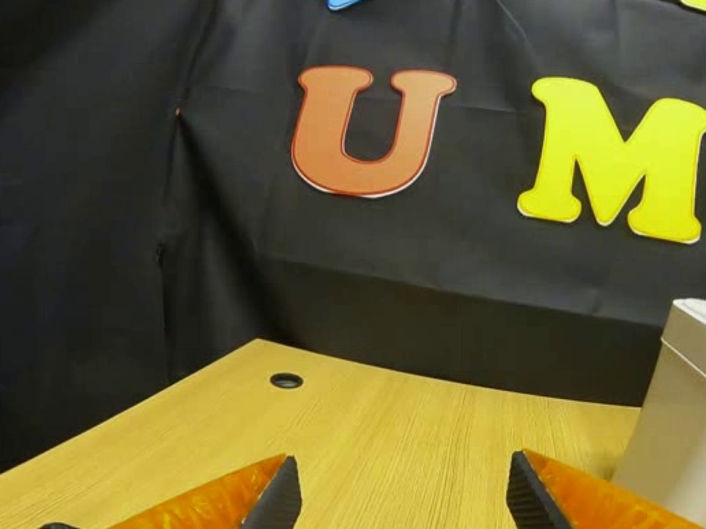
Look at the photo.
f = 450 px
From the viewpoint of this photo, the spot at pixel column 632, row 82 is 0.605 m away.
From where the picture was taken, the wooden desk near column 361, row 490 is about 0.410 m away.
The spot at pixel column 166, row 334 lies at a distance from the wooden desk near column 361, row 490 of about 0.630 m.
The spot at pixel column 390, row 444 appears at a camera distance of 0.506 m.
